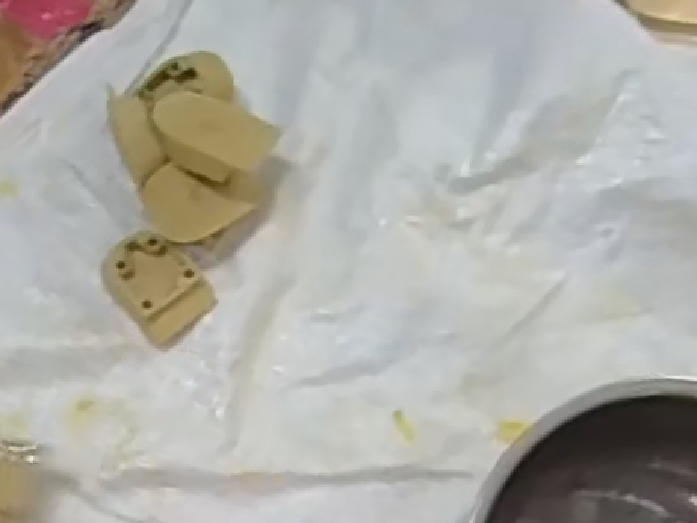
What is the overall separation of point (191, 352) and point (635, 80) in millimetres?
256

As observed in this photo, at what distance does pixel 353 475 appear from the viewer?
482 millimetres

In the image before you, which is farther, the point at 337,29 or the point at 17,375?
the point at 337,29

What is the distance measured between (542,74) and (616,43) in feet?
0.123

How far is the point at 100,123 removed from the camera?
0.514 metres

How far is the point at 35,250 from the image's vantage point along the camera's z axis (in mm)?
486

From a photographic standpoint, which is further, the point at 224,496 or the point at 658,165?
the point at 658,165

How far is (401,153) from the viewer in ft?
1.750

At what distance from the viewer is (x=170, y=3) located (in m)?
0.548

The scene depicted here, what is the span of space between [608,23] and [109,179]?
0.262 meters

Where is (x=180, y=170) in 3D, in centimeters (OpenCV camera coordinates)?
(-8.0, -4.4, 48.1)

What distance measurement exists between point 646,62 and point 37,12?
1.019 feet

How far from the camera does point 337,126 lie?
21.07 inches

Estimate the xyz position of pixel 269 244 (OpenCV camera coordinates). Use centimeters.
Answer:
(-4.0, -0.9, 50.7)

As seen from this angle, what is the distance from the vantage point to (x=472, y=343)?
51.2cm

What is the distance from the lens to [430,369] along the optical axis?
0.504 meters

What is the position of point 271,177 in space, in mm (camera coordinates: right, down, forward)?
(-40, -43, 519)

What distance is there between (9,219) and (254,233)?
123mm

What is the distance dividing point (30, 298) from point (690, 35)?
0.388 meters

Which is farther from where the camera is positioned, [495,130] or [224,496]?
[495,130]

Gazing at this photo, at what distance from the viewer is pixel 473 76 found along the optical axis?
1.795 feet
